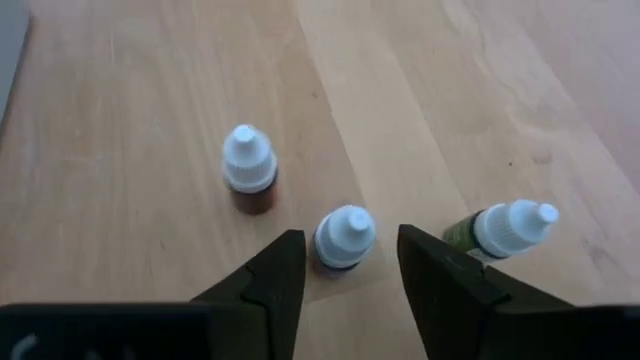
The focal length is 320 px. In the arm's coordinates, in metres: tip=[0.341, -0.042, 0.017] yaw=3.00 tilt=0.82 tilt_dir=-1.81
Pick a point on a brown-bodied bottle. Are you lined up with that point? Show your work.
Brown-bodied bottle: pixel (248, 167)
Going straight down, the gripper lands at: (352, 238)
Error right in the picture ≈ -0.035 m
Error up in the picture ≈ 0.015 m
Picture right, in the arm's axes = (cos(yaw), sin(yaw)) = (cos(3.00), sin(3.00)) = (-0.990, 0.141)
Picture up, in the arm's axes = (-sin(yaw), cos(yaw)) = (-0.141, -0.990)
Move = error right * picture right + error up * picture up = -0.035 * (-0.990, 0.141) + 0.015 * (-0.141, -0.990) = (0.033, -0.020) m
Goal = tip + move = (0.341, -0.042) + (0.033, -0.020) = (0.374, -0.062) m
Length of the move = sqrt(0.033^2 + (-0.020)^2) = 0.039 m
Lined up (within 0.02 m)? 0.039 >= 0.02, so no
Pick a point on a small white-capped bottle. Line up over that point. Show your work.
Small white-capped bottle: pixel (344, 238)
Going straight down, the gripper lands at: (352, 238)
Error right in the picture ≈ -0.005 m
Error up in the picture ≈ -0.003 m
Picture right, in the arm's axes = (cos(yaw), sin(yaw)) = (cos(3.00), sin(3.00)) = (-0.990, 0.141)
Picture up, in the arm's axes = (-sin(yaw), cos(yaw)) = (-0.141, -0.990)
Move = error right * picture right + error up * picture up = -0.005 * (-0.990, 0.141) + (-0.003) * (-0.141, -0.990) = (0.005, 0.002) m
Goal = tip + move = (0.341, -0.042) + (0.005, 0.002) = (0.346, -0.040) m
Length of the move = sqrt(0.005^2 + 0.002^2) = 0.005 m
Already lined up (within 0.02 m)? 0.005 < 0.02, so yes
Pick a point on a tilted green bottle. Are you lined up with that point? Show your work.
Tilted green bottle: pixel (497, 230)
Going straight down, the gripper lands at: (352, 238)
Error right in the picture ≈ 0.046 m
Error up in the picture ≈ 0.001 m
Picture right, in the arm's axes = (cos(yaw), sin(yaw)) = (cos(3.00), sin(3.00)) = (-0.990, 0.141)
Picture up, in the arm's axes = (-sin(yaw), cos(yaw)) = (-0.141, -0.990)
Move = error right * picture right + error up * picture up = 0.046 * (-0.990, 0.141) + 0.001 * (-0.141, -0.990) = (-0.046, 0.005) m
Goal = tip + move = (0.341, -0.042) + (-0.046, 0.005) = (0.295, -0.037) m
Length of the move = sqrt((-0.046)^2 + 0.005^2) = 0.046 m
Lined up (within 0.02 m)? 0.046 >= 0.02, so no
